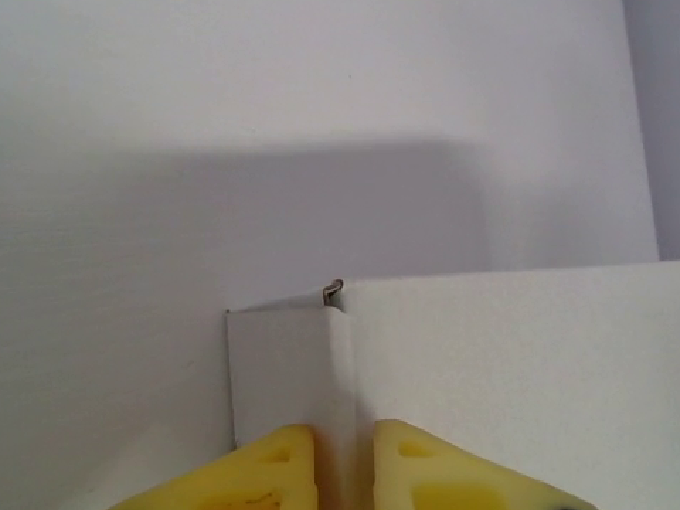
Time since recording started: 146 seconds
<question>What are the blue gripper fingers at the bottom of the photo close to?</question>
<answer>The fingers are yellow, near a white cardboard edge.</answer>
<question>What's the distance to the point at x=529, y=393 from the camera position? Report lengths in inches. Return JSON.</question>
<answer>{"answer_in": 4.3}</answer>
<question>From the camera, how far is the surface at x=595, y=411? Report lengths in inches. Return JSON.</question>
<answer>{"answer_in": 4.9}</answer>
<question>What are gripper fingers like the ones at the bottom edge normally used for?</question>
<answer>They are used for grasping and holding objects.</answer>
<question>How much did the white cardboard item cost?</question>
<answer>The photo can't show its price.</answer>
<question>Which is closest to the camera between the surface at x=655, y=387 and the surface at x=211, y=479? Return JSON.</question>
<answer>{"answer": "surface at x=211, y=479"}</answer>
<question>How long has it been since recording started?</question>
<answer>It has been 146 seconds since recording started.</answer>
